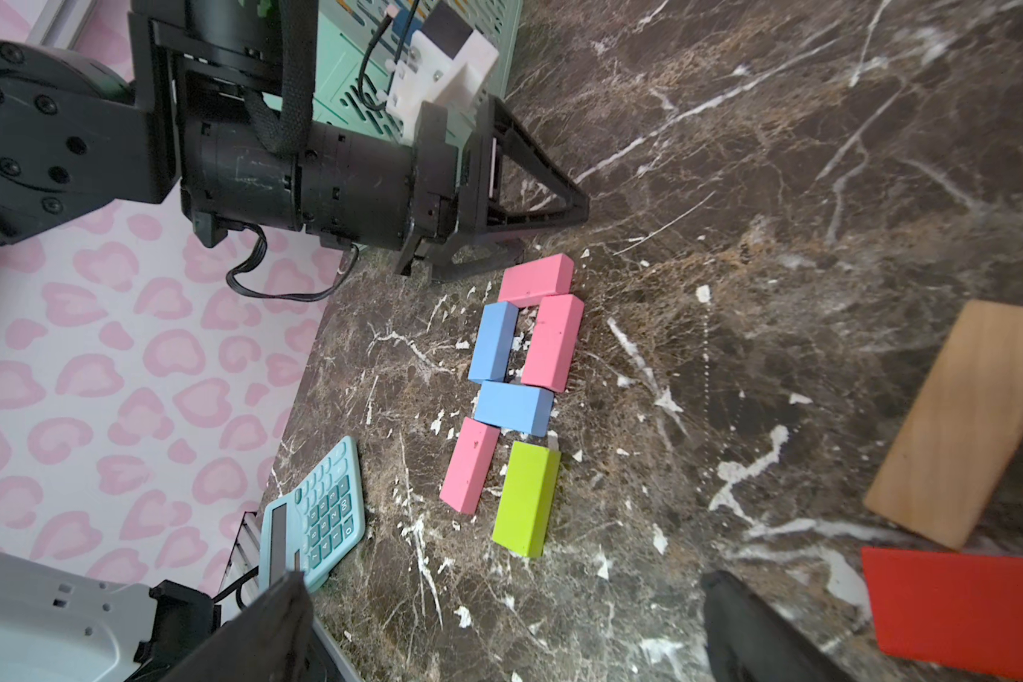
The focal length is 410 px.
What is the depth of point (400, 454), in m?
0.39
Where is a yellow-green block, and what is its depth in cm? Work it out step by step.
Location: (529, 484)
Edge pixels: (501, 494), (550, 505)
Size in pixels = √((550 - 501)² + (505 - 494)²) = 50 px
Real size ≈ 3.2 cm
Depth = focal length × real size / size in pixels = 410 × 3.2 / 50 = 26.2 cm
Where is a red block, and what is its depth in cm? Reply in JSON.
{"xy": [961, 592], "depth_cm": 12.1}
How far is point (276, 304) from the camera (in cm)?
69.0
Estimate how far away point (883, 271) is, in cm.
16.8
